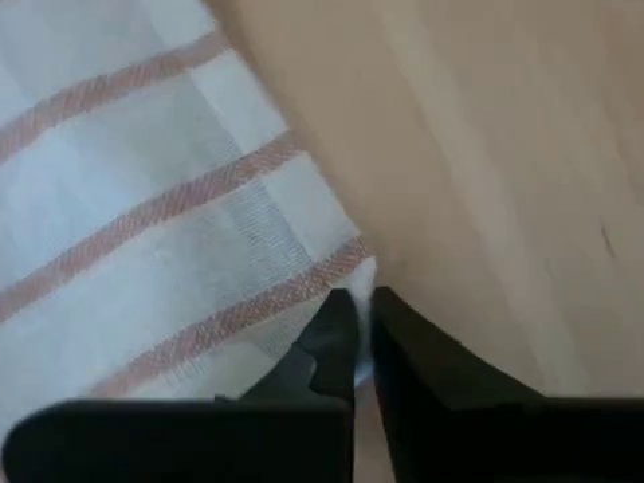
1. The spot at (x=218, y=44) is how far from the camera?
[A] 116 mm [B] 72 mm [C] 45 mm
[A] 116 mm
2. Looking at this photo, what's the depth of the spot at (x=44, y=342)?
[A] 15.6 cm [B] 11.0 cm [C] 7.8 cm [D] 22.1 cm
[B] 11.0 cm
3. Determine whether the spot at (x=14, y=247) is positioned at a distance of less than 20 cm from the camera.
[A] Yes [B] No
[A] Yes
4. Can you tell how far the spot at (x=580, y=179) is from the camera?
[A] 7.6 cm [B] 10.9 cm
[B] 10.9 cm
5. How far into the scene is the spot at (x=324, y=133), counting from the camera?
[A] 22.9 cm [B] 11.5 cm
[B] 11.5 cm
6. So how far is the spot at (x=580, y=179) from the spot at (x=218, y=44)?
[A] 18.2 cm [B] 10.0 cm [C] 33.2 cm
[B] 10.0 cm
